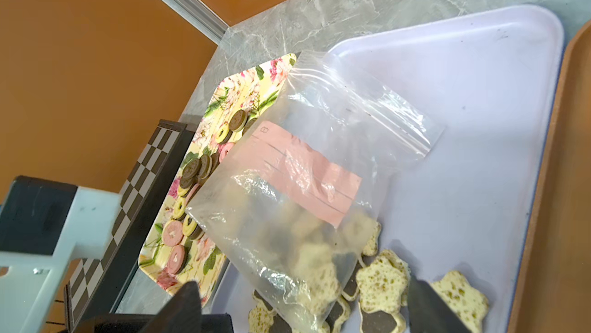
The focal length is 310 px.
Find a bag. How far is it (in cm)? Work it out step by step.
Pixel: (303, 187)
Opposite edges: (240, 138), (375, 230)
Size in pixels = sqrt((375 - 240)^2 + (230 - 138)^2) = 163 px
Actual size: about 11.3 cm
Depth = focal length * actual size / size in pixels = 310 * 11.3 / 163 = 21.5 cm
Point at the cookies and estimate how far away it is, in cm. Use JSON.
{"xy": [383, 283], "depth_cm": 18.2}
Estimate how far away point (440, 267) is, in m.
0.18
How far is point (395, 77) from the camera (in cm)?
27.5
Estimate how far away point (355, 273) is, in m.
0.20
